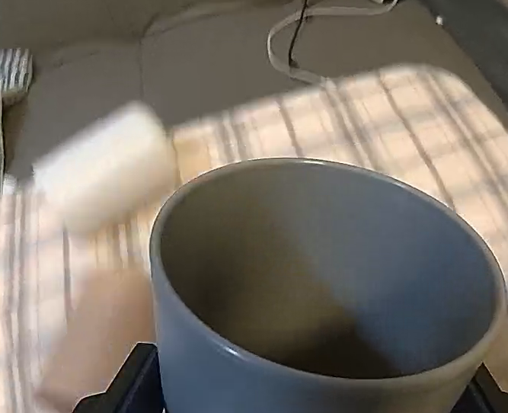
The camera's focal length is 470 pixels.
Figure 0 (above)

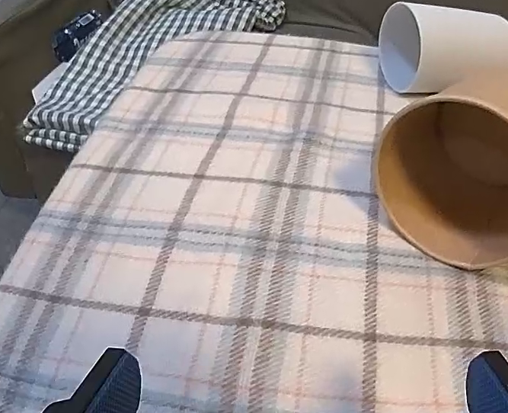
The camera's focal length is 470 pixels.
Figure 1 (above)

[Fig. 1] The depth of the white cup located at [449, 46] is 30 cm.
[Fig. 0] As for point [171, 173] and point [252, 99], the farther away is point [252, 99].
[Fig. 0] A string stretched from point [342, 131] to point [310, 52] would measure 44 cm.
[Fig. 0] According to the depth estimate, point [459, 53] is 76 cm from the camera.
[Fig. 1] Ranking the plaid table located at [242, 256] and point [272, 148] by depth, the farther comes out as point [272, 148].
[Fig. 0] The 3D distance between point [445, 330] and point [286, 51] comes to 76 cm.
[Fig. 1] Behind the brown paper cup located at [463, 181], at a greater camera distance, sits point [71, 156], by 39 cm.
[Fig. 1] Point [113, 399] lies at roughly 9 cm from the camera.
